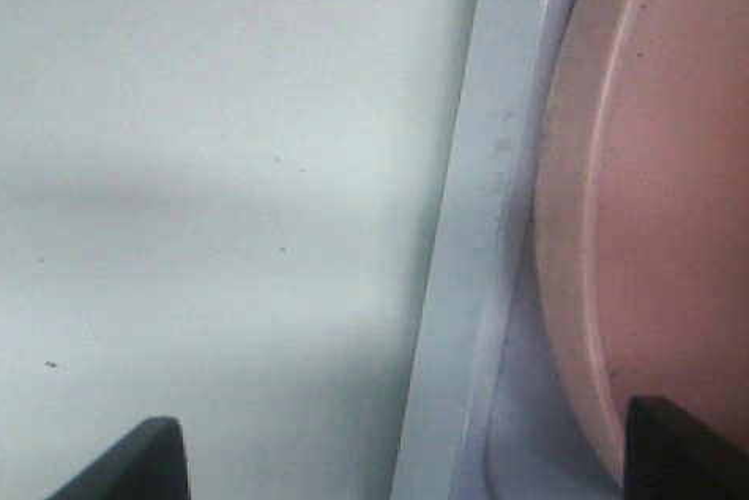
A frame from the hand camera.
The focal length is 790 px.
Operator: Can you see if the pink plate @ x=683, y=221 is left of the fingertips?
Robot: nope
Operator: In the camera's picture, would you move the gripper up or down to point at the pink plate @ x=683, y=221?
Robot: up
Operator: Along the approach direction, how far must the gripper still advance to reach the pink plate @ x=683, y=221? [millimetres]
Robot: 80 mm
